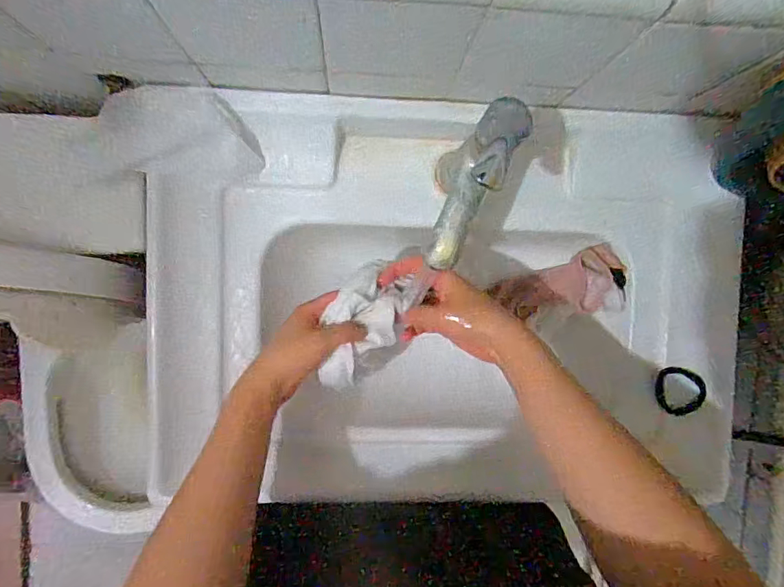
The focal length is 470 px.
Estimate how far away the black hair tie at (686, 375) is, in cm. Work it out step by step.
Endpoints: (653, 391), (706, 391)
Actual size ≈ 5.7 cm
Apparent size = 706 − 653 = 53 px
Depth = focal length × actual size ÷ apparent size = 470 × 5.7 ÷ 53 = 50.5 cm
